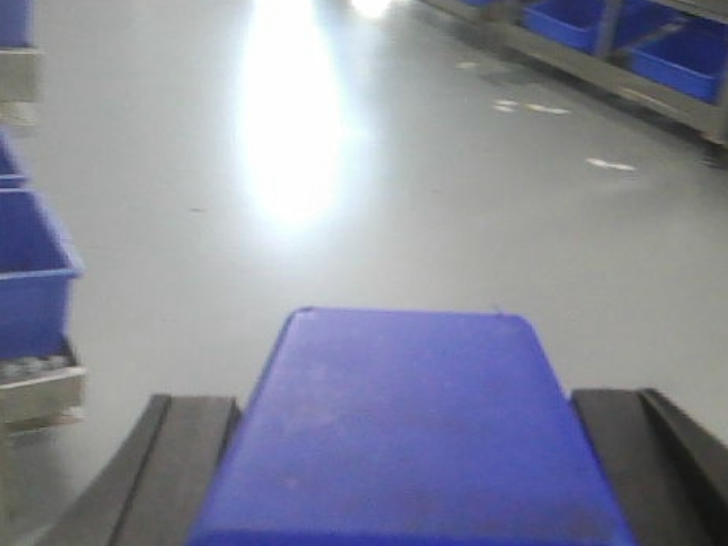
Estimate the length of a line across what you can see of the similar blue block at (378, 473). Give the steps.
Physical span ≈ 4.1 cm
Edges: (217, 473), (600, 473)
Span in the image = 600 - 217 = 383 px
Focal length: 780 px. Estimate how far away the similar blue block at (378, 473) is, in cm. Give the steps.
Depth = focal length × physical span / span in the image = 780 × 4.1 / 383 = 8.3 cm
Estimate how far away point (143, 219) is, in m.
2.092
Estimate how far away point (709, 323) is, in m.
1.956
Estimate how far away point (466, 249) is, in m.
2.216
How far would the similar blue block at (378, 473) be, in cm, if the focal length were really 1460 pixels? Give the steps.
Depth = focal length × physical span / span in the image = 1460 × 4.1 / 383 = 15.6 cm
